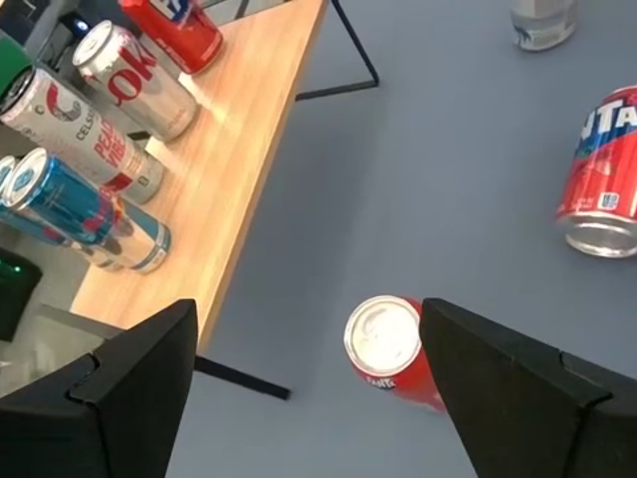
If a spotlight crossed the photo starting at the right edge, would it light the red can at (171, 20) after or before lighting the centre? After
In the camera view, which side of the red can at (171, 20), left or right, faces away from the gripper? Left
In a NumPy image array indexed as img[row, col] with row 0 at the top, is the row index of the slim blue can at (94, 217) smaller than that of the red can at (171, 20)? No
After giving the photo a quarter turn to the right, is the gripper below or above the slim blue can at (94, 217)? Below
